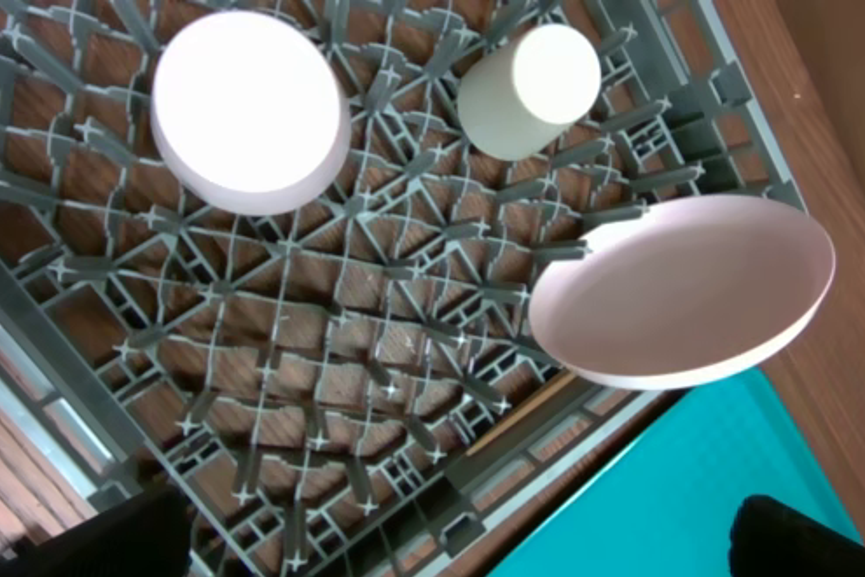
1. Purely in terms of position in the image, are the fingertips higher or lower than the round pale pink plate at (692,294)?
lower
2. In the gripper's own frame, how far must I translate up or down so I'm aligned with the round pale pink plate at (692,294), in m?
down 0.075 metres
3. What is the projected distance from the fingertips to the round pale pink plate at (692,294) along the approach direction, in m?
~0.262 metres
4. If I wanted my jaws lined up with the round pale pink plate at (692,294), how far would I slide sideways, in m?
right 0.147 metres
